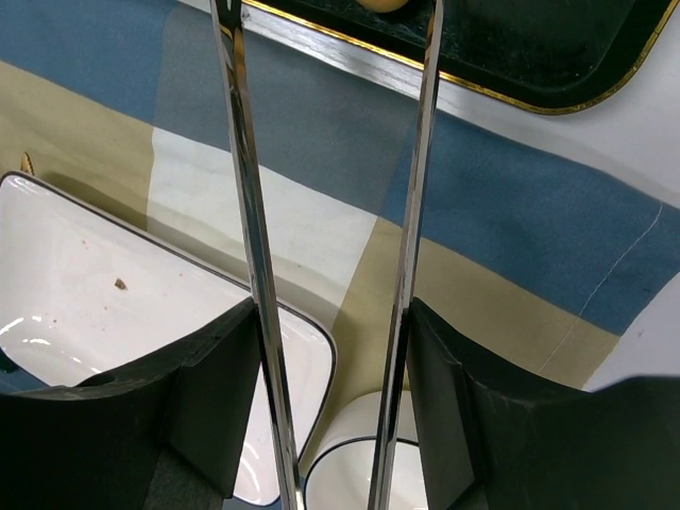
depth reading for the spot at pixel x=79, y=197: 277 mm
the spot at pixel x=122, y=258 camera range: 275 mm
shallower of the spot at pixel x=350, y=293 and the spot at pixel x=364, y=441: the spot at pixel x=364, y=441
